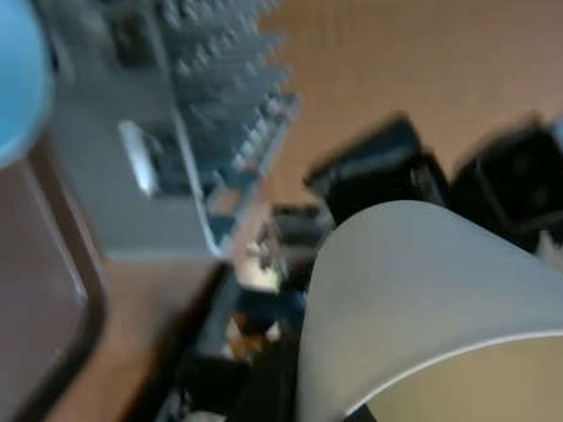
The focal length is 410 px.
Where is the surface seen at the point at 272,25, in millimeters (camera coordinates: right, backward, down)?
(-17, -799, -360)

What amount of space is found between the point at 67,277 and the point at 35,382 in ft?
0.246

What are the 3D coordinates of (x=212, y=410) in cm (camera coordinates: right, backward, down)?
(-7.6, -44.6, 21.8)

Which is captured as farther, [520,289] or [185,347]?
[185,347]

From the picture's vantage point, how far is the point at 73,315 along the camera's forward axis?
0.322m

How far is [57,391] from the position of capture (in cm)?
30.4

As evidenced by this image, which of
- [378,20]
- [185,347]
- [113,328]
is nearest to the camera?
[113,328]

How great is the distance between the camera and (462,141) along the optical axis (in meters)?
0.877

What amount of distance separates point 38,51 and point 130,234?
0.163m

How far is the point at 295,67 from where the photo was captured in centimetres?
83.5

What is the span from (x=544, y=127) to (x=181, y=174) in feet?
0.779

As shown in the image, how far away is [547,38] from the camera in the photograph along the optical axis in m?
0.777

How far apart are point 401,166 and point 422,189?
1.8 centimetres

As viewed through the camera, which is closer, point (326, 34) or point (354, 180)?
point (354, 180)

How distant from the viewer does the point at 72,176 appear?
316mm

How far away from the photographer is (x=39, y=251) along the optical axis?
290 mm

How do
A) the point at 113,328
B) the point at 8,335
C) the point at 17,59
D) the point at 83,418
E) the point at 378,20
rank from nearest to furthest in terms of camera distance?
the point at 17,59 → the point at 8,335 → the point at 83,418 → the point at 113,328 → the point at 378,20

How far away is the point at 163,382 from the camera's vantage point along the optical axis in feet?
1.429

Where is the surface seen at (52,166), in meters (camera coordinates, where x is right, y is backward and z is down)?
(-0.164, -0.297, -0.032)

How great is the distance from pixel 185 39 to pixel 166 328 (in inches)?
13.25

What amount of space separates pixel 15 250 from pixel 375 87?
0.736m

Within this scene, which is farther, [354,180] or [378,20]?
[378,20]

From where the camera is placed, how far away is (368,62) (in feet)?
2.685
